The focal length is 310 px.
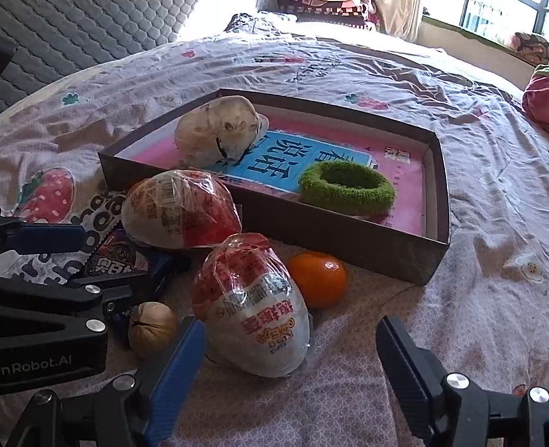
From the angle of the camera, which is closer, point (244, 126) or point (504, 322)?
point (504, 322)

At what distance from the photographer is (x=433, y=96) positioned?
55.5cm

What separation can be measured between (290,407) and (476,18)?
3836 mm

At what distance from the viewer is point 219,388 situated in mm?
138

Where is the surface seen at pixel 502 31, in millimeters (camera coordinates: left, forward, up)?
(-2142, 1876, 1922)

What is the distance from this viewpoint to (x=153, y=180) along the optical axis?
175mm

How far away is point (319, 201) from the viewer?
0.224 meters

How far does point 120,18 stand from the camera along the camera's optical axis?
2.287 feet

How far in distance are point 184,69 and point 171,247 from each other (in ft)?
1.691

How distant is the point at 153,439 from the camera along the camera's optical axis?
0.058 meters

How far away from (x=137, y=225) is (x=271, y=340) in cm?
10.5

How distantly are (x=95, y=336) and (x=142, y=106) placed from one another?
0.393 meters

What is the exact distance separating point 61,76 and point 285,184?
2.488ft

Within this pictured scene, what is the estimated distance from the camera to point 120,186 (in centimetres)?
25.8

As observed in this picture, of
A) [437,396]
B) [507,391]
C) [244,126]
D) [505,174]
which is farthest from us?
[505,174]

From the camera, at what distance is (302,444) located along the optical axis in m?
0.117

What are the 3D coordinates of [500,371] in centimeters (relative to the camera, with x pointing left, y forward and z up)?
(-13.9, 13.3, -9.0)

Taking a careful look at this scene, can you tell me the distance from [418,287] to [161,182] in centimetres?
18.2

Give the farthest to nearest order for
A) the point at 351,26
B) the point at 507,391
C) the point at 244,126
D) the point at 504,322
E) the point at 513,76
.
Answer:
the point at 513,76
the point at 351,26
the point at 244,126
the point at 504,322
the point at 507,391

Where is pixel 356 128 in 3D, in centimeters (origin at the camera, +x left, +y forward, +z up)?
(-10.2, 36.7, 12.3)

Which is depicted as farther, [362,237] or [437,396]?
[362,237]

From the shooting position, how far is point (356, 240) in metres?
0.191

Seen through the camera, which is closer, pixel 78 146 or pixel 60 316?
pixel 60 316
